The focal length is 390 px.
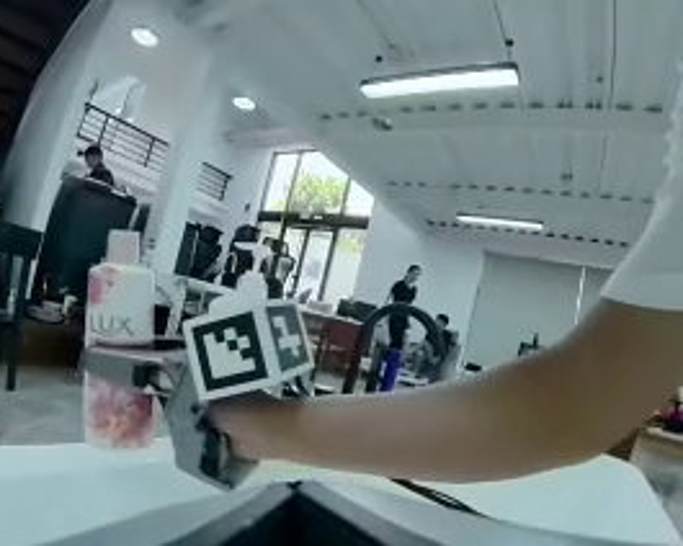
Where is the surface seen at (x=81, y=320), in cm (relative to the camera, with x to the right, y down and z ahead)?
(-177.2, 31.5, 226.7)

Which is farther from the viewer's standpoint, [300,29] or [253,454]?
[300,29]

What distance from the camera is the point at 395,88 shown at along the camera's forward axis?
2.798m

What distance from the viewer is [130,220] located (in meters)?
2.676

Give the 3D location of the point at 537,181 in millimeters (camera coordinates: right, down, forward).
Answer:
(2303, -1074, 4390)

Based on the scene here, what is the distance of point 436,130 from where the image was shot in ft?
11.620

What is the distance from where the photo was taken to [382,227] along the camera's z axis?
5.564 metres

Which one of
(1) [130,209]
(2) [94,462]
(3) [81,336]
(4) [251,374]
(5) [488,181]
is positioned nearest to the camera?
(4) [251,374]

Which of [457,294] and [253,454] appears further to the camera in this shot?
[457,294]

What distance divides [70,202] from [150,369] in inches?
105.59

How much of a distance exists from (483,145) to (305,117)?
1.860 m

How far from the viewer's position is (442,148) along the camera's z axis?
4193 millimetres

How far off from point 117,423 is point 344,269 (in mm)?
4830

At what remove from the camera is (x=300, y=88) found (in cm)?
365.7

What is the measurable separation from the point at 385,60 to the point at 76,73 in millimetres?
2386

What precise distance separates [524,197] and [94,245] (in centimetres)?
473.3

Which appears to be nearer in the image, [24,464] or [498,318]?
[24,464]

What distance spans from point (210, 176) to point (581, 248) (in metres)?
5.137

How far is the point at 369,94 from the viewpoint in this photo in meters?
2.951

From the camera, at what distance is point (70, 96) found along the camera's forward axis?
7.149ft

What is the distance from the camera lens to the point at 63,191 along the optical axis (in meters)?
2.336

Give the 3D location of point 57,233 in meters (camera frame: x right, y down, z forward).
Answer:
(-1.966, -0.311, 2.270)

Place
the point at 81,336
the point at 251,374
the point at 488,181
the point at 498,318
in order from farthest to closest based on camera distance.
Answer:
1. the point at 498,318
2. the point at 488,181
3. the point at 81,336
4. the point at 251,374
